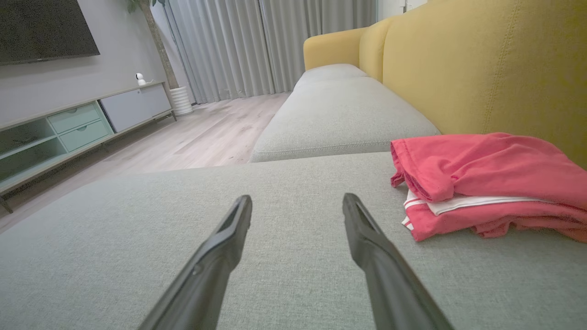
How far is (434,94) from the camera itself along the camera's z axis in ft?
2.20

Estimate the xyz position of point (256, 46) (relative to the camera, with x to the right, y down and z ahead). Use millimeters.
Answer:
(-561, -2014, 3310)

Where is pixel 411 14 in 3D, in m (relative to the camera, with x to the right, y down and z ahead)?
(0.506, -0.727, 0.945)

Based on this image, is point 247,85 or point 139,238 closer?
point 139,238

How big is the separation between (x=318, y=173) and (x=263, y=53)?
3552mm

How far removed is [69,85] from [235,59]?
7.032 ft

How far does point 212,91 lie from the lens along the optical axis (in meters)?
3.74

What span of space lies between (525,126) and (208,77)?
401.8 cm

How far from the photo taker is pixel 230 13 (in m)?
3.13

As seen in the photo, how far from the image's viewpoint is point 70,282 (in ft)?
0.86

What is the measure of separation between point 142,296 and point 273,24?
3733mm

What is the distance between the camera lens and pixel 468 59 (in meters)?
0.50

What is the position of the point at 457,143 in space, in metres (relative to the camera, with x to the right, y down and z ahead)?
(0.205, -0.050, 0.279)

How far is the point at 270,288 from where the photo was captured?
0.705 feet

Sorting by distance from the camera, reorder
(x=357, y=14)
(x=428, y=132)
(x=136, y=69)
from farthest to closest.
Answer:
(x=357, y=14), (x=136, y=69), (x=428, y=132)

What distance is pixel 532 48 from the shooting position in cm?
39.0

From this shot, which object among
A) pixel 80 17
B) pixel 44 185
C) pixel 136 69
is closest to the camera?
pixel 44 185

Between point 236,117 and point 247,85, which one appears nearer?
point 236,117

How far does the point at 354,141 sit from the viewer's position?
0.60m

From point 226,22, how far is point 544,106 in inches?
150.15

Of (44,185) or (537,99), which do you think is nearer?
(537,99)

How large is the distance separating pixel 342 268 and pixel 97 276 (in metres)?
0.29

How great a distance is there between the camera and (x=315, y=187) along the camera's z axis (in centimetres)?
34.6
